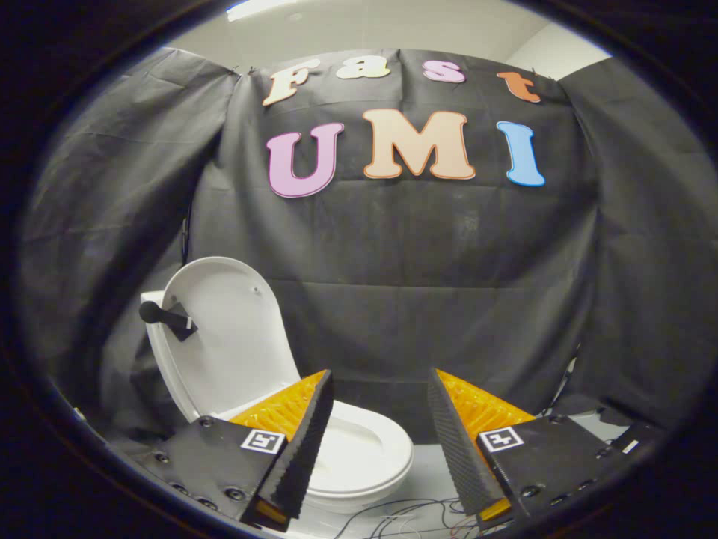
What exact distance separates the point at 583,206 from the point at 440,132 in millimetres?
581

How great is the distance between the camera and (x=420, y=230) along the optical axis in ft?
2.278

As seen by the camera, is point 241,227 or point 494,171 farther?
point 241,227

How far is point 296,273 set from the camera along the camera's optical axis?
0.797 meters

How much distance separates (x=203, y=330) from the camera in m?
0.457

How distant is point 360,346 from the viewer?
767 mm

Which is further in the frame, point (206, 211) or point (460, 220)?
point (206, 211)

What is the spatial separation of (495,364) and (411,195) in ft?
2.256

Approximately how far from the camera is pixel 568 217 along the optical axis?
22.85 inches

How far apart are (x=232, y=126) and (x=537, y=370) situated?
5.392 ft

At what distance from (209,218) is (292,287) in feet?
1.538

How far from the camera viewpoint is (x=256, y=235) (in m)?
0.814

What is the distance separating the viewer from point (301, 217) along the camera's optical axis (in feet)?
2.539

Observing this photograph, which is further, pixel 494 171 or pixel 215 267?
pixel 494 171

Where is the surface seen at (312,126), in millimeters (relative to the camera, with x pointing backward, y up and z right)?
(-718, 582, -181)

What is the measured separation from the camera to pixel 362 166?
0.696 metres

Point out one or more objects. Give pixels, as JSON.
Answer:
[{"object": "pale floor", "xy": [428, 471]}, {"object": "bright light strip", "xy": [261, 7]}, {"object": "empty bowl", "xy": [358, 449]}, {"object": "pale ceiling", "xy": [380, 29]}]

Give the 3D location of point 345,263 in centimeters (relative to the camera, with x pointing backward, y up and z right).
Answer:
(-76.0, 2.3, -4.3)
